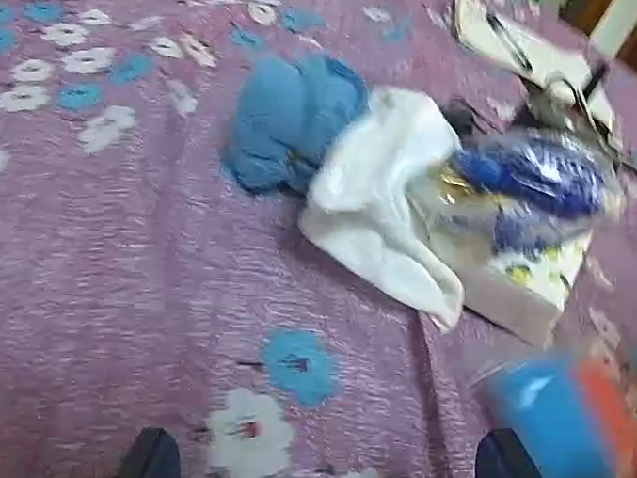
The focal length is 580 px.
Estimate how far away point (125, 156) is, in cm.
19.8
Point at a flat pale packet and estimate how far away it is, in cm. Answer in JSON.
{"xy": [529, 284], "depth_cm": 19.4}
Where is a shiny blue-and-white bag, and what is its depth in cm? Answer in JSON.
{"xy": [529, 181], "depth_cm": 19.2}
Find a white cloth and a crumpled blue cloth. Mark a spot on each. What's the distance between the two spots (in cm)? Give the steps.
White cloth: pixel (388, 199), depth ≈ 18.8 cm
Crumpled blue cloth: pixel (289, 119), depth ≈ 19.1 cm
Difference in the image plane ≈ 4.3 cm
Depth difference = 19.1 − 18.8 = 0.3 cm
Distance = √(difference in the image plane² + depth difference²) = √(4.3² + 0.3²) = 4.3 cm
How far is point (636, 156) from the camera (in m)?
0.47
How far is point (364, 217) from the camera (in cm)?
18.1
